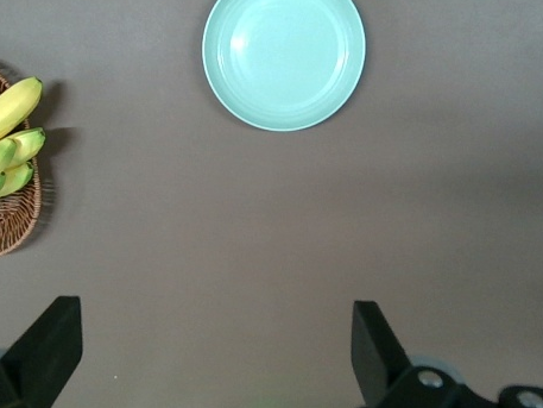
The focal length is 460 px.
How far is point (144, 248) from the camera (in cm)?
64.5
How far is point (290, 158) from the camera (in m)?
0.611
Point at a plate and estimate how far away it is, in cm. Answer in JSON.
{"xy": [283, 38], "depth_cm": 57.7}
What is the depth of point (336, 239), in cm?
63.0
